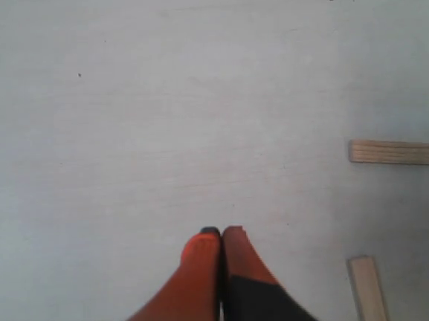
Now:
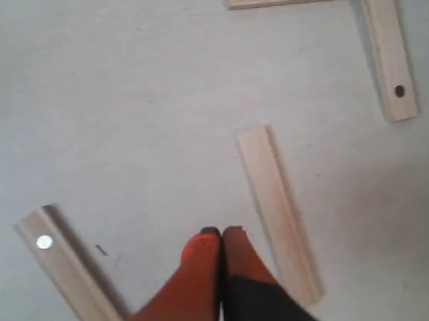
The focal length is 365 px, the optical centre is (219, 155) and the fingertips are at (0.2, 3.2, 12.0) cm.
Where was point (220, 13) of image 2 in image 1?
[344, 163]
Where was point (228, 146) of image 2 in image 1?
[343, 269]
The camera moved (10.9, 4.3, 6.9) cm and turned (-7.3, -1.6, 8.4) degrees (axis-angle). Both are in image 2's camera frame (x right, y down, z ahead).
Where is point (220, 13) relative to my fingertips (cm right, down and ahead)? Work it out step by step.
Match in image 1: (344, 163)
Lens distortion: small
Without the rotation = (344, 163) rotated by (7.3, 1.6, -8.4) degrees = (353, 97)
Parallax in x = 353 - 220 = 133 px
Pixels from centre = 353 - 219 = 134 px
Depth = (focal length * move right - pixels from centre * move ahead) / parallax = (365 * 10.9 - 134 * 6.9) / 133 = (3978.5 - 924.6) / 133 = 3053.9 / 133 = 23.0 cm
Right of the camera = (x - centre x) * depth / focal length = (220 - 219) * 23.0 / 365 = 0.1 cm
Down from the camera = (y - centre y) * depth / focal length = (13 - 155) * 23.0 / 365 = -8.9 cm
From the fingertips = (right, down, depth) - fingertips = (0.1, -8.9, 23.0) - (0.2, 3.2, 12.0) = (-0.1, -12.1, 11.0) cm
Between the fingers? no
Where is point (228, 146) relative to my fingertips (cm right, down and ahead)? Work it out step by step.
Match in image 1: (343, 269)
Lens distortion: small
Without the rotation = (343, 269) rotated by (7.3, 1.6, -8.4) degrees = (363, 201)
Parallax in x = 363 - 228 = 135 px
Pixels from centre = 363 - 219 = 144 px
Depth = (focal length * move right - pixels from centre * move ahead) / parallax = (365 * 10.9 - 144 * 6.9) / 135 = (3978.5 - 993.6) / 135 = 2984.9 / 135 = 22.1 cm
Right of the camera = (x - centre x) * depth / focal length = (228 - 219) * 22.1 / 365 = 0.5 cm
Down from the camera = (y - centre y) * depth / focal length = (146 - 155) * 22.1 / 365 = -0.5 cm
From the fingertips = (right, down, depth) - fingertips = (0.5, -0.5, 22.1) - (0.2, 3.2, 12.0) = (0.3, -3.7, 10.1) cm
Between the fingers? no
